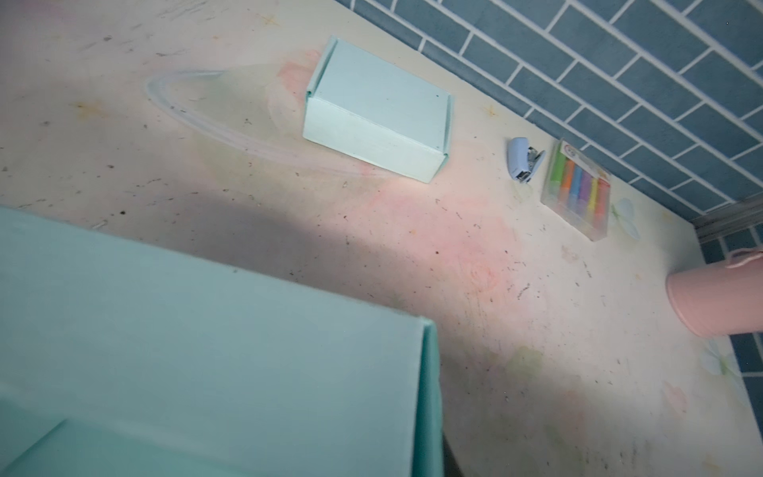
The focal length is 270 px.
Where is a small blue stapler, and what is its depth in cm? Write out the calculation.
Position in the image: (523, 158)
Opposite edges: (507, 150), (537, 169)
Apparent span = sqrt((537 - 507)^2 + (169 - 150)^2) = 36 px
Real span ≈ 4.8 cm
Distance = focal length * real span / apparent span = 270 * 4.8 / 36 = 36.0 cm
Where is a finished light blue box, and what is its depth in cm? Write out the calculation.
Position in the image: (377, 115)
Opposite edges: (309, 83), (449, 145)
Apparent span = sqrt((449 - 309)^2 + (145 - 83)^2) = 153 px
Real span ≈ 15.5 cm
Distance = focal length * real span / apparent span = 270 * 15.5 / 153 = 27.4 cm
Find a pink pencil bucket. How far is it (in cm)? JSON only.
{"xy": [700, 302], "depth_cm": 37.0}
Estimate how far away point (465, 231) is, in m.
0.315
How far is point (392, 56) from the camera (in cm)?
40.1
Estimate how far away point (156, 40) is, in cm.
27.5
